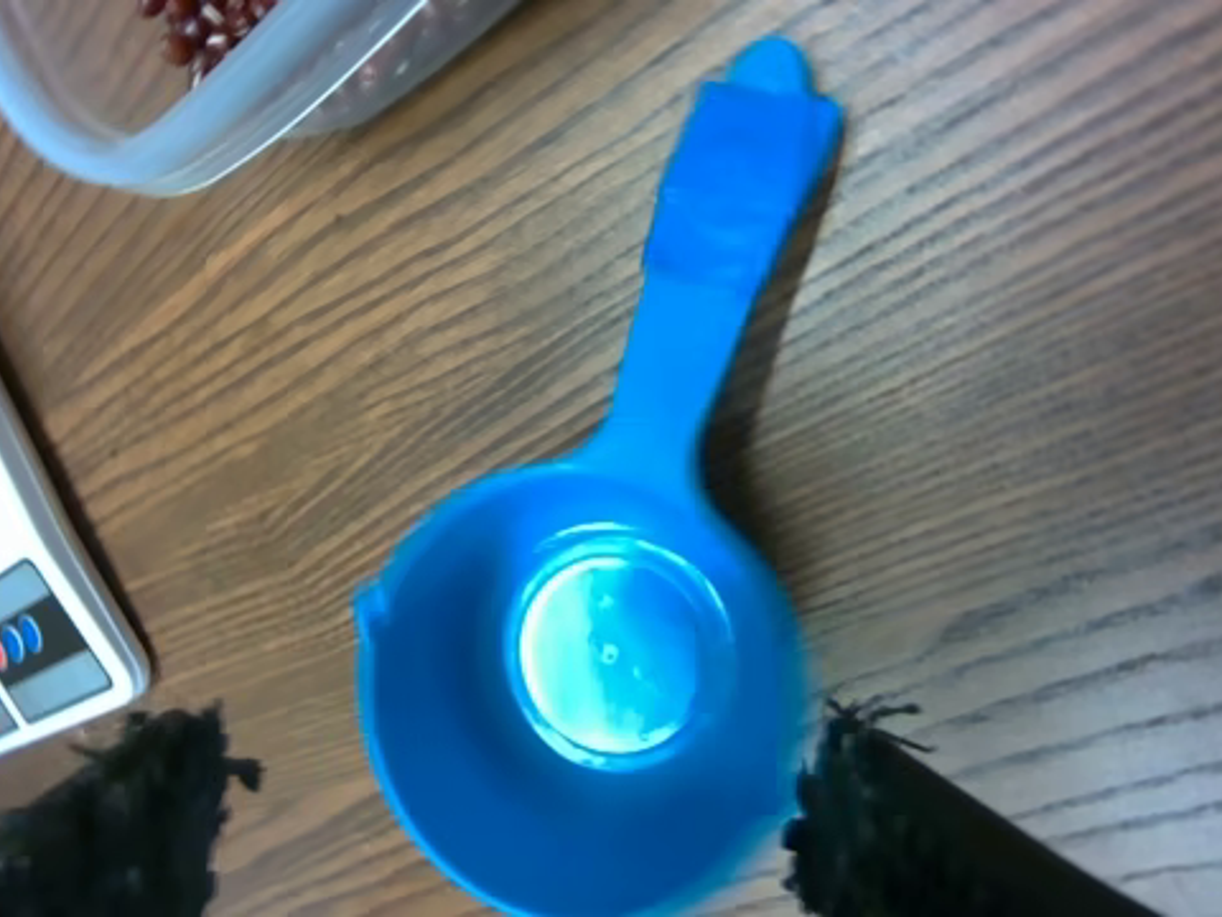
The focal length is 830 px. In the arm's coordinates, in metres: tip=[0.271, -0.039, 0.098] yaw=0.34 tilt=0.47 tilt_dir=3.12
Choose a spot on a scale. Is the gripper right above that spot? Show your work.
Scale: at (3, 648)
Where the gripper would land: (690, 548)
Gap right in the image ≈ -0.268 m
Gap up in the image ≈ -0.097 m
Image right, in the arm's axes = (cos(yaw), sin(yaw)) = (cos(0.34), sin(0.34)) = (0.943, 0.333)
Image up, in the arm's axes = (-sin(yaw), cos(yaw)) = (-0.333, 0.943)
Move = gap right · image right + gap up · image up = -0.268 · (0.943, 0.333) + (-0.097) · (-0.333, 0.943) = (-0.220, -0.181) m
New position = tip + move = (0.271, -0.039) + (-0.220, -0.181) = (0.051, -0.220) m
Distance to move = √((-0.220)² + (-0.181)²) = 0.285 m
Lined up (within 0.02 m)? 0.285 ≥ 0.02, so no
